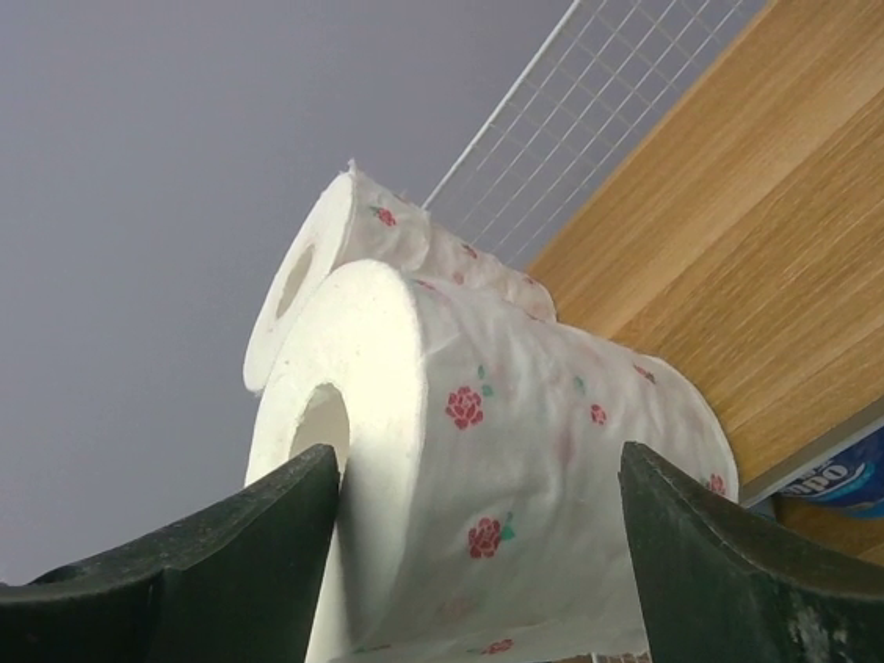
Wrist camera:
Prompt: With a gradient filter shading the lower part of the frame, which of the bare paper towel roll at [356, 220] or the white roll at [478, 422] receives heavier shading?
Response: The white roll.

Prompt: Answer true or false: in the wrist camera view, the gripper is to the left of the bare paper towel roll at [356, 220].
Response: False.

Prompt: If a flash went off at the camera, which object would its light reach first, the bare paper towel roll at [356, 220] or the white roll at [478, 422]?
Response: The white roll.

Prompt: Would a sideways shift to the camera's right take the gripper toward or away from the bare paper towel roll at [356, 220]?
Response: Away from.

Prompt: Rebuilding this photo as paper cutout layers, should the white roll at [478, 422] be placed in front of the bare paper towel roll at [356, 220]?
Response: Yes.

